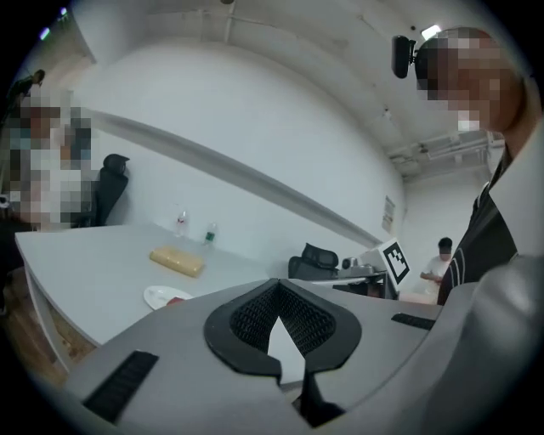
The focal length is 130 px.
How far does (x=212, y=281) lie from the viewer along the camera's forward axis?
0.50 metres

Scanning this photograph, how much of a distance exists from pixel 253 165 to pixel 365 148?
5.562 feet

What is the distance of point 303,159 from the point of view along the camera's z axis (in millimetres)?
1149

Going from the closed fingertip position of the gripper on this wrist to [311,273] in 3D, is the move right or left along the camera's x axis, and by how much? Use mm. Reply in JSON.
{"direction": "right", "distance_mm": 290}

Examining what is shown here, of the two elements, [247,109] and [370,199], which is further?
[370,199]

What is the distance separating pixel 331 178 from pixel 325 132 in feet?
1.85

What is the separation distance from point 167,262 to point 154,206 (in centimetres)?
74.8

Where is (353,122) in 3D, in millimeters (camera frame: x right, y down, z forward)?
(1133, -1357, 1443)

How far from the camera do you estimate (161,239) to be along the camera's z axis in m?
0.64

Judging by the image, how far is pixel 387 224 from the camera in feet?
5.60

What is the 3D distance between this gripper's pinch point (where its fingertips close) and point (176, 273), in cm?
53.8

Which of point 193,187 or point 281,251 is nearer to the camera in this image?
point 193,187

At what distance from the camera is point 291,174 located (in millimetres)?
1105

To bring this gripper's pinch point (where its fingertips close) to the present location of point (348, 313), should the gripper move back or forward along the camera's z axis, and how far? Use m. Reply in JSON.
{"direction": "back", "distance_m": 0.054}

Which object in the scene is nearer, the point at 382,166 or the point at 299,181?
the point at 299,181

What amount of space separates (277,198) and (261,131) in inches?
24.80

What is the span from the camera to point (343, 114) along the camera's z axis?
54.40 inches

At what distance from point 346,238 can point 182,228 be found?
5.852 ft

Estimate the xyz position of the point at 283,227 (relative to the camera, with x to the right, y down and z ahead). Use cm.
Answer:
(8.6, 10.4, 122.6)

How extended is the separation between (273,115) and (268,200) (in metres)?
0.83

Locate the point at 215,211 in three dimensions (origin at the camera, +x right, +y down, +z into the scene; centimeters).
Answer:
(-49.4, -3.8, 101.9)

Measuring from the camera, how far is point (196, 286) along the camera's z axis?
0.41 meters

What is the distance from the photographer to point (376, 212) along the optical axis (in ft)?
5.16

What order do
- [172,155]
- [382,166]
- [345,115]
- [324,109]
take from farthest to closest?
[382,166] → [345,115] → [324,109] → [172,155]

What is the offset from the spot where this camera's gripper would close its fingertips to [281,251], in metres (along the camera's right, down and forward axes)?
(0.062, 0.290, 1.107)

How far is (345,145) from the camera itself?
4.453 feet

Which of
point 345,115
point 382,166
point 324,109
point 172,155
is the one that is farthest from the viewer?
point 382,166
